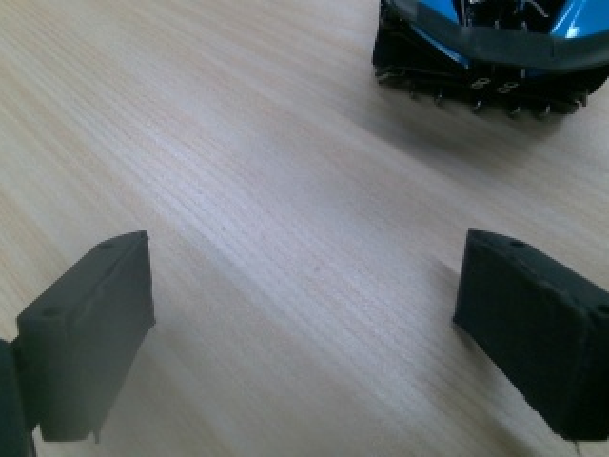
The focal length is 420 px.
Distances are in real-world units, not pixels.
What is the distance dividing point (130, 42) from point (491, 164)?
0.440 ft

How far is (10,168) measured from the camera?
0.420 ft

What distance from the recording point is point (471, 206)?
0.396ft

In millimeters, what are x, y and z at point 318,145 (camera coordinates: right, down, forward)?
(4, -26, 130)

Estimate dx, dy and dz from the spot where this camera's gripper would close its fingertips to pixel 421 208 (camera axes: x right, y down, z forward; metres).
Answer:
(0.034, -0.012, 0.008)

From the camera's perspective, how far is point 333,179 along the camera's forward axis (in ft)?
0.409

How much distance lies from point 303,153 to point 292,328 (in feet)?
0.177

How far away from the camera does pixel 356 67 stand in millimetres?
144

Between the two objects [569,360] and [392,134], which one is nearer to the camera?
[569,360]

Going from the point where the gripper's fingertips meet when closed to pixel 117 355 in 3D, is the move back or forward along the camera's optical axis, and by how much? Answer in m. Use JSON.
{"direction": "back", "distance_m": 0.040}

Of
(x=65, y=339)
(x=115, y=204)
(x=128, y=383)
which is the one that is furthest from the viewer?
(x=115, y=204)

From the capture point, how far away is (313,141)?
13.1 centimetres

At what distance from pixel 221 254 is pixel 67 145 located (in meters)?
0.068

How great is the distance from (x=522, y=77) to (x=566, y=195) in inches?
1.43

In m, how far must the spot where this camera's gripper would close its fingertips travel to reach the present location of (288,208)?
0.015

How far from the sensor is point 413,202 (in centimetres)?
12.1

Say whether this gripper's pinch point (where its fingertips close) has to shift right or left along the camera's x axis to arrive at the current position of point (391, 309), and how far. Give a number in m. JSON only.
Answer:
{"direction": "right", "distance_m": 0.023}

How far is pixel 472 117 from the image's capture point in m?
0.134

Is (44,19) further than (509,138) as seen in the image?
Yes

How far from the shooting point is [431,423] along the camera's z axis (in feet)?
0.318

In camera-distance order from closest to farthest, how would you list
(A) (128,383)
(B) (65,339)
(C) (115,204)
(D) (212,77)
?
(B) (65,339) < (A) (128,383) < (C) (115,204) < (D) (212,77)

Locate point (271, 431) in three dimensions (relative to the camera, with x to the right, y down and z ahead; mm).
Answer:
(-8, 47, 96)

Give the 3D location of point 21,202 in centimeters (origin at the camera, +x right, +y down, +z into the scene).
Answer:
(-8.9, -0.8, 12.2)

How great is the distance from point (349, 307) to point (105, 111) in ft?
0.344

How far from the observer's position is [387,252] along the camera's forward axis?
115mm

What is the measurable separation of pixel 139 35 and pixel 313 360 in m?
0.135

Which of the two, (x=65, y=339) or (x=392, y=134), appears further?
(x=392, y=134)
